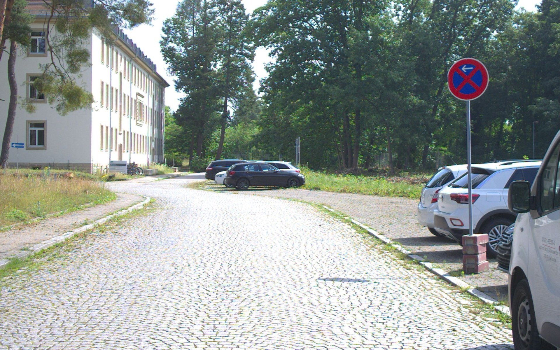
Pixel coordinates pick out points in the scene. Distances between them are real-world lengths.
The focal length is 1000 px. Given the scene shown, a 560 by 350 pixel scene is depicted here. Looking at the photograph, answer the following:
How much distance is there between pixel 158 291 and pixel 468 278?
4.51 metres

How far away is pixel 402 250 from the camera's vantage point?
1776 cm

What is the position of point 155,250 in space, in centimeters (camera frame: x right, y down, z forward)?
(-204, 131, 1658)

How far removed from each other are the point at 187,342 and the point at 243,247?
897 centimetres

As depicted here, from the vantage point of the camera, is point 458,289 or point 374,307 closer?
point 374,307

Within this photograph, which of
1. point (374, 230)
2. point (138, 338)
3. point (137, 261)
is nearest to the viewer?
point (138, 338)

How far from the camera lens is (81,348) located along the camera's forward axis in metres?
8.13

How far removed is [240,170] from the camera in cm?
5240

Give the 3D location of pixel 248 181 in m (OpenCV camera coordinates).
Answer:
(-1.56, 0.52, 52.29)

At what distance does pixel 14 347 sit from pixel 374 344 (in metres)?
3.01

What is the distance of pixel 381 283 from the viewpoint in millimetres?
12901

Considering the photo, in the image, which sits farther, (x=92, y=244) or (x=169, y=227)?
(x=169, y=227)

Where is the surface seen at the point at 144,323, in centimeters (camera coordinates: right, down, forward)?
(-123, 140, 924)

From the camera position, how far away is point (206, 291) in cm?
1155

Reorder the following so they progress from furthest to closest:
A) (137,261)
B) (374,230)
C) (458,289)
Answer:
(374,230) → (137,261) → (458,289)

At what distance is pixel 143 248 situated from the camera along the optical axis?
17066 millimetres

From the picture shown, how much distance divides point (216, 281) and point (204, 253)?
3605mm

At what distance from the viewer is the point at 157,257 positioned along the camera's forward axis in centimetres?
1544

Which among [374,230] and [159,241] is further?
[374,230]

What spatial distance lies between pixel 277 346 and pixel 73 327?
2.06 metres

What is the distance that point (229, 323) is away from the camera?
9.36m

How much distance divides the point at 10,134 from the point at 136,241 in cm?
6069

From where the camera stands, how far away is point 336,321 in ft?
32.0
